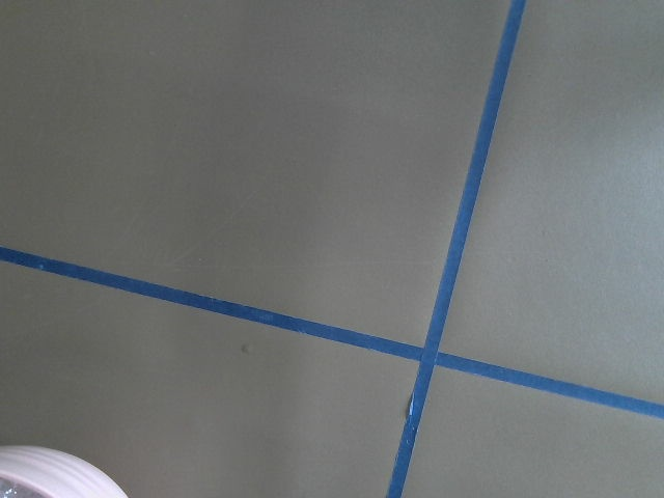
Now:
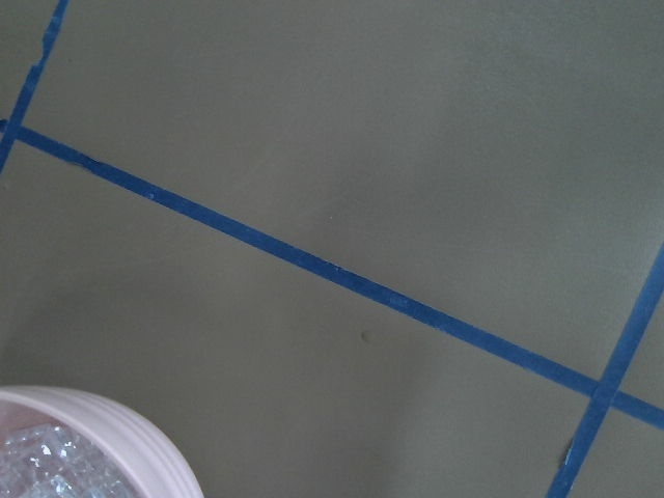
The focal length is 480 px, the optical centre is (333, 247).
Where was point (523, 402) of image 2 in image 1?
[372, 374]
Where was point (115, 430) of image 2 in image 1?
[43, 471]
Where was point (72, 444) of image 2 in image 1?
[12, 490]
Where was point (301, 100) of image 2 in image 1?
[156, 165]
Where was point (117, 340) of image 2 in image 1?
[36, 395]
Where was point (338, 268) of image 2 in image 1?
[213, 299]
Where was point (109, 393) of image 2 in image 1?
[38, 440]
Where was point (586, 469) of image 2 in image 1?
[425, 414]
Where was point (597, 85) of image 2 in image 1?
[386, 123]
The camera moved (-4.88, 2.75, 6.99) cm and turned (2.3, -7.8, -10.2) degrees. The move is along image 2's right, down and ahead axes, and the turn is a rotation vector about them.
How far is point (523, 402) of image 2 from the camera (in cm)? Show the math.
Match in image 1: (372, 374)
Lens distortion: small
Corrected for the turn = (372, 374) rotated by (-2.3, 7.8, 10.2) degrees = (414, 408)
Parallax in x = 414 - 523 = -109 px
Pixels from centre = 414 - 333 = 81 px
Depth = (focal length · move right - pixels from centre · move ahead) / parallax = (480 · (-4.88) - 81 · 6.99) / (-109) = (-2342.4 - 566.19) / (-109) = -2908.59 / (-109) = 26.7 cm
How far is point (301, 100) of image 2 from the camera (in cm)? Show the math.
Match in image 1: (156, 165)
Lens distortion: small
Corrected for the turn = (156, 165) rotated by (-2.3, 7.8, 10.2) degrees = (242, 164)
Parallax in y = 164 - 100 = 64 px
Pixels from centre = 164 - 247 = -83 px
Depth = (focal length · move down - pixels from centre · move ahead) / parallax = (480 · 2.75 - (-83) · 6.99) / 64 = (1320 - (-580.17)) / 64 = 1900.17 / 64 = 29.7 cm
